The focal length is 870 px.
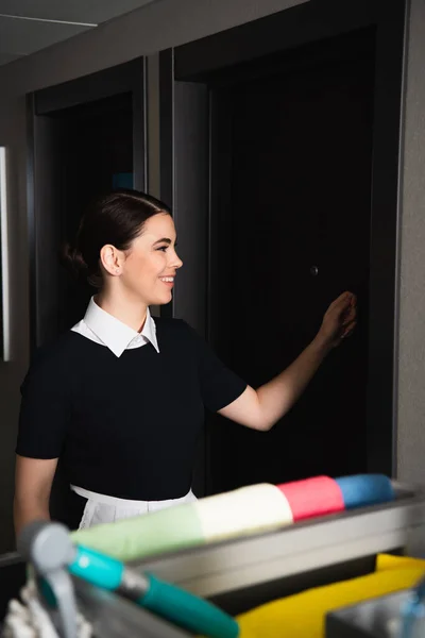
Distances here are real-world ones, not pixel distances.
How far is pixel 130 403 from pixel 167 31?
1377mm

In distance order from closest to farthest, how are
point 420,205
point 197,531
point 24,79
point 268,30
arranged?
1. point 197,531
2. point 420,205
3. point 268,30
4. point 24,79

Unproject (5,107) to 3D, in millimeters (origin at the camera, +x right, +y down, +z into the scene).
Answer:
(-934, -953, 3924)

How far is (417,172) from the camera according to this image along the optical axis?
2.03 meters

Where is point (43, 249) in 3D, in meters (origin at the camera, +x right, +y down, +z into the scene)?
(-0.74, -0.30, 3.80)

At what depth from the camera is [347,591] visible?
1143 mm

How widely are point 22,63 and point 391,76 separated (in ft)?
7.31

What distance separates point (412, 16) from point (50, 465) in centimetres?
135

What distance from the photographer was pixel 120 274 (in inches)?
87.2

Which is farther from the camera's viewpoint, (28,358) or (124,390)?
(28,358)

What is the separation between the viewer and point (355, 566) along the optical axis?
1.22 m

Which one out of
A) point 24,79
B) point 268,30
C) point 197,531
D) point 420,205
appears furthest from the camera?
point 24,79

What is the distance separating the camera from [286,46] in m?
2.37

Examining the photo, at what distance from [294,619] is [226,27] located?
1985 millimetres

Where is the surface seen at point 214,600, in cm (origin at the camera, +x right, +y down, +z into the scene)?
(0, 35, 110)

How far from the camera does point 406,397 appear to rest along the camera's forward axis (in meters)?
2.10

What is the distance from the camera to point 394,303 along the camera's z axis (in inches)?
82.0

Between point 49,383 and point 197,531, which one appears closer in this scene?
point 197,531

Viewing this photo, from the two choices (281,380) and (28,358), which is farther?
(28,358)

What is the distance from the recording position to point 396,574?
1.18 m

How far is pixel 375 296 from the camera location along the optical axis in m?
2.14

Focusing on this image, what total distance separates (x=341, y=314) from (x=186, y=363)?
1.51ft

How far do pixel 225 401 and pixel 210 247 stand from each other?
31.0 inches
